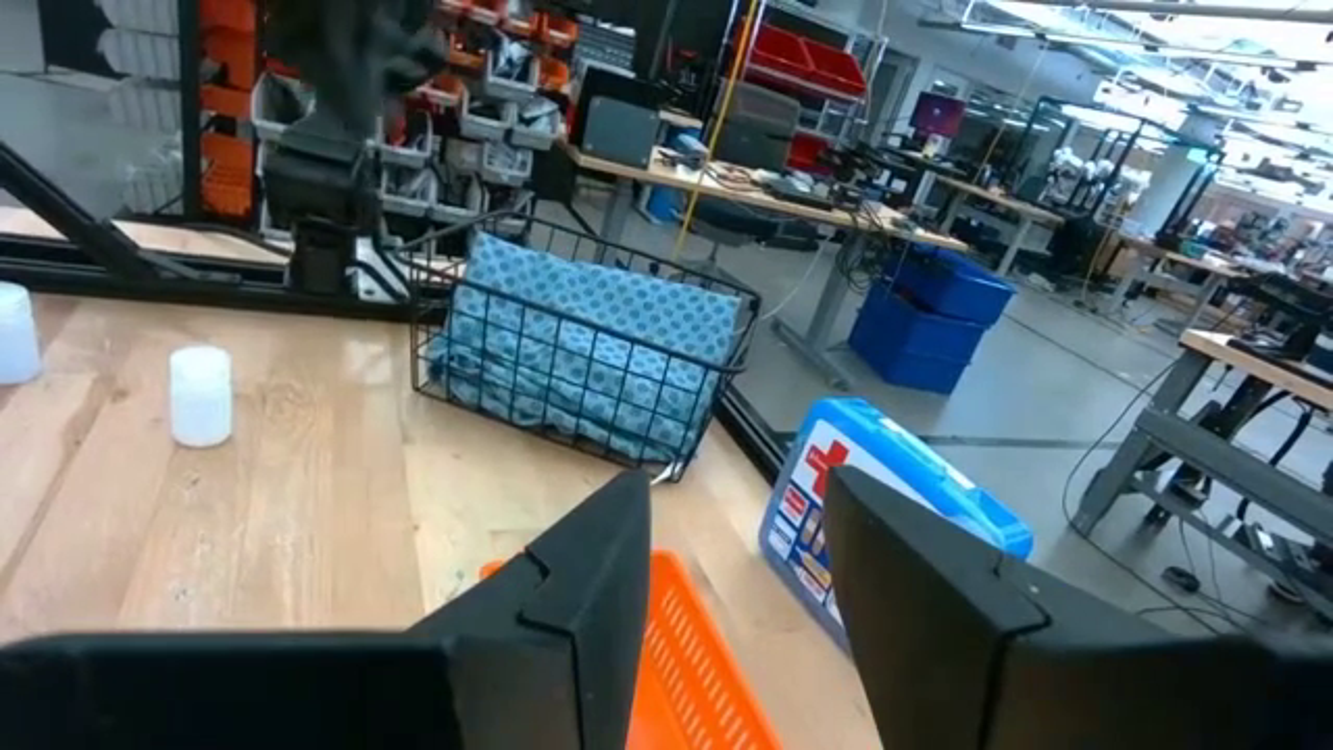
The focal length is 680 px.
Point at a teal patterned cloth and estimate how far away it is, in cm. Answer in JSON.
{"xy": [552, 373], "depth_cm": 53.7}
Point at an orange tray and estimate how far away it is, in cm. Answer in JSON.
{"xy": [696, 707], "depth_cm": 34.5}
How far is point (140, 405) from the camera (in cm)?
46.1
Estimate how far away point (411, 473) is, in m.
0.476
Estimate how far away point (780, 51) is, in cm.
472.2
